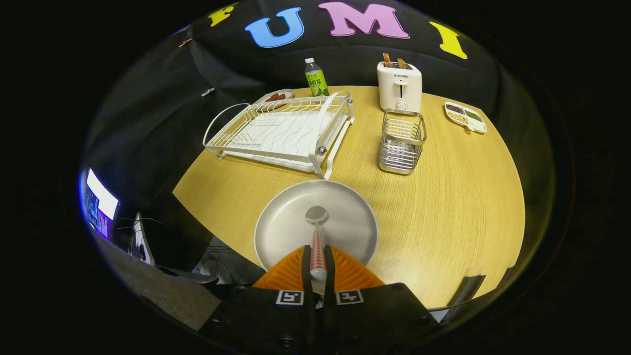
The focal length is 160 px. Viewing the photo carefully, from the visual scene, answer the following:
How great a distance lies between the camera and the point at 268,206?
10.91 inches

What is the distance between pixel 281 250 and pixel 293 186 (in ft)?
0.427

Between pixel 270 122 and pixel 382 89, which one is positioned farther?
pixel 270 122

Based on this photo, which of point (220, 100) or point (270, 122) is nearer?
point (270, 122)

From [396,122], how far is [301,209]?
1.122 ft

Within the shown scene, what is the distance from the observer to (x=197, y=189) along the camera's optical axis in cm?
41.9

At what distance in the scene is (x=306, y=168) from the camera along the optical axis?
1.007ft

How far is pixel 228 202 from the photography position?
341mm

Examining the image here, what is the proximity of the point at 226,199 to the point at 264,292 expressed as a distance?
0.353 m

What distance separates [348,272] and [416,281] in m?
0.157

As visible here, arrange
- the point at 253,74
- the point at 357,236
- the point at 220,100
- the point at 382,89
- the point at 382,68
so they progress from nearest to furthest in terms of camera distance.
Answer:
the point at 357,236, the point at 382,68, the point at 382,89, the point at 253,74, the point at 220,100

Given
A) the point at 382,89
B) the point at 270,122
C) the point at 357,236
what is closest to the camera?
the point at 357,236

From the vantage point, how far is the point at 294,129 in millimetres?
422

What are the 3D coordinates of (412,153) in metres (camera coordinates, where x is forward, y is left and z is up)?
(0.242, -0.161, 0.061)

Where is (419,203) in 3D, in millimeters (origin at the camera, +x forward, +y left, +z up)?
(222, -160, -37)

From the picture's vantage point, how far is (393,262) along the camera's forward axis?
18.2 centimetres

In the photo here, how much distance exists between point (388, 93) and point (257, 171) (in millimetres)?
409

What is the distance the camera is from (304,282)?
77mm

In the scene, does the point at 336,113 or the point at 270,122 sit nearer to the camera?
the point at 336,113

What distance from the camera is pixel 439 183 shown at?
230 millimetres

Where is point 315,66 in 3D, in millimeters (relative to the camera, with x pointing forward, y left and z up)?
(383, 12, 430)

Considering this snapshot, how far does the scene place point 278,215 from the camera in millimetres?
280

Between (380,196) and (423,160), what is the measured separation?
0.435 feet
